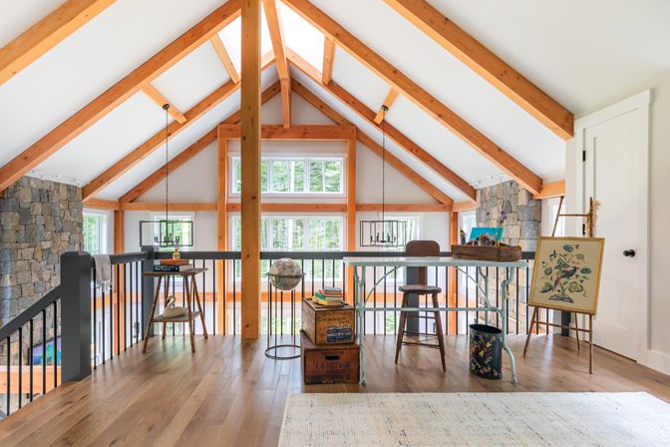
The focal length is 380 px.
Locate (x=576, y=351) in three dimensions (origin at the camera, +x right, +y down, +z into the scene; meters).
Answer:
(2.18, 1.15, 3.44)

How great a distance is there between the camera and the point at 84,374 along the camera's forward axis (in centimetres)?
281

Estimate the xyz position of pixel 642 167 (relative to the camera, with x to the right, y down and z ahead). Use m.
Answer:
(2.50, -0.46, 3.06)

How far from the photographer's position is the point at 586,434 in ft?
6.66

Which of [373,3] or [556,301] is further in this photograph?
[373,3]

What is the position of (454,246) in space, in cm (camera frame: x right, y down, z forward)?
(95, 18, 303)

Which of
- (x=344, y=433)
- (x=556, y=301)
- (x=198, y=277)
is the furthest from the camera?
(x=198, y=277)

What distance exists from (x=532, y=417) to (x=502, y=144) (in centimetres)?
400

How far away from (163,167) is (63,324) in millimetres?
6326

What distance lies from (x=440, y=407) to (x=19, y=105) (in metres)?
5.17

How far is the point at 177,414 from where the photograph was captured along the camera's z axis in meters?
2.27

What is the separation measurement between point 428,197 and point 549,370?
6.05 m

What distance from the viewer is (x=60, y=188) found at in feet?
20.7

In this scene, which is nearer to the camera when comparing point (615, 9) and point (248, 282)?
point (615, 9)

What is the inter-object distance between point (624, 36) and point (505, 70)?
1.14 m

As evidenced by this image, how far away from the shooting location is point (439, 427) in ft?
6.87

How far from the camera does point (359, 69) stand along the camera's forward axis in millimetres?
6169

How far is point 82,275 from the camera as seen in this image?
110 inches

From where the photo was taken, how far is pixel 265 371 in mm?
2948

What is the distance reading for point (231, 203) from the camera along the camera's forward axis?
27.9ft

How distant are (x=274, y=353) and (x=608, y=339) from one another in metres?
3.03

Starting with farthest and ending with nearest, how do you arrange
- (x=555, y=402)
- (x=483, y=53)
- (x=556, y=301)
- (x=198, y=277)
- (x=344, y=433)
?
(x=198, y=277) → (x=483, y=53) → (x=556, y=301) → (x=555, y=402) → (x=344, y=433)

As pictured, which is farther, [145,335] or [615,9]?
[145,335]
